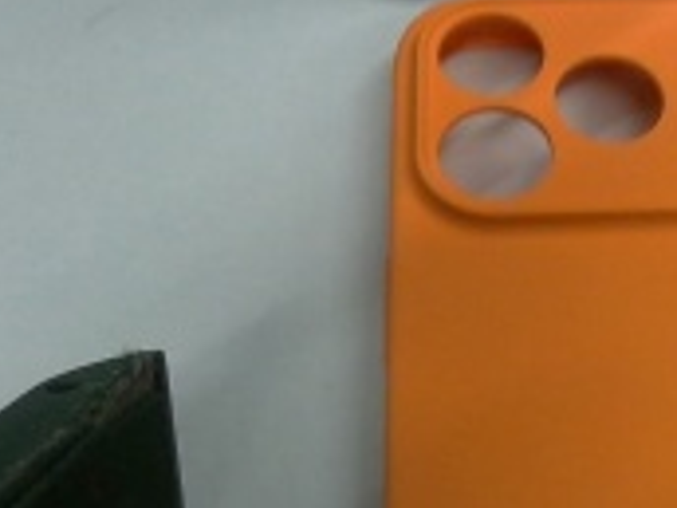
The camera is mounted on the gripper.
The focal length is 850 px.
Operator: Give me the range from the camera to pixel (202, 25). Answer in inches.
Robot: It's about 6.5 inches away.
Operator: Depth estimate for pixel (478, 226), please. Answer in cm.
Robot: Around 12.1 centimetres.
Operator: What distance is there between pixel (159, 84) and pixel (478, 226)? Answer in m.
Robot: The distance is about 0.068 metres.
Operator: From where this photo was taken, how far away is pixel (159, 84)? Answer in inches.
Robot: That's 6.3 inches.
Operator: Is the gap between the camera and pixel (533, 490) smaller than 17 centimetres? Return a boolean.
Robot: True
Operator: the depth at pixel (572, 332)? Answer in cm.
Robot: 11.1 centimetres.
